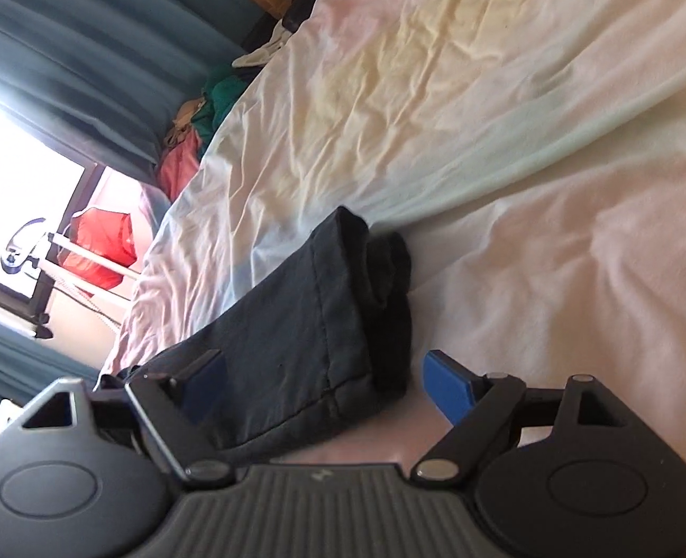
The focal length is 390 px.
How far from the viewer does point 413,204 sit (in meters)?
0.25

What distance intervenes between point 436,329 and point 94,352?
200.8 centimetres

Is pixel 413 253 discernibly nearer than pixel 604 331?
No

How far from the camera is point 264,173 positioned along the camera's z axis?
46.3cm

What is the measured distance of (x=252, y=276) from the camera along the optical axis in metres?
0.35

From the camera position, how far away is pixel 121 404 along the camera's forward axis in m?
0.08

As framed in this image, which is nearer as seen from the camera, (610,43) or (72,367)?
(610,43)

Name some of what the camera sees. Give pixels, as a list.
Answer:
- garment (295, 326)

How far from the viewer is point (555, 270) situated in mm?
161

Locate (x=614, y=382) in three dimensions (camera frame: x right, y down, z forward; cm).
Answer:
(10.7, 4.1, 12.5)

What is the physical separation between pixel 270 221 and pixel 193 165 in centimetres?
103.5

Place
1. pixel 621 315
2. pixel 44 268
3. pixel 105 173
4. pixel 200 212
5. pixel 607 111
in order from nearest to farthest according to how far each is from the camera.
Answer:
pixel 621 315 < pixel 607 111 < pixel 200 212 < pixel 44 268 < pixel 105 173

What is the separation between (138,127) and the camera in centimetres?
137.6

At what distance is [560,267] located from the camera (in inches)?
6.31

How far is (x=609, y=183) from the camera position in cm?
15.6

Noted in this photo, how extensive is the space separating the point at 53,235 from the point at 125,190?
0.39 m

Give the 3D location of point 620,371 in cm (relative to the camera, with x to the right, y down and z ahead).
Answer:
(11.0, 3.7, 12.5)
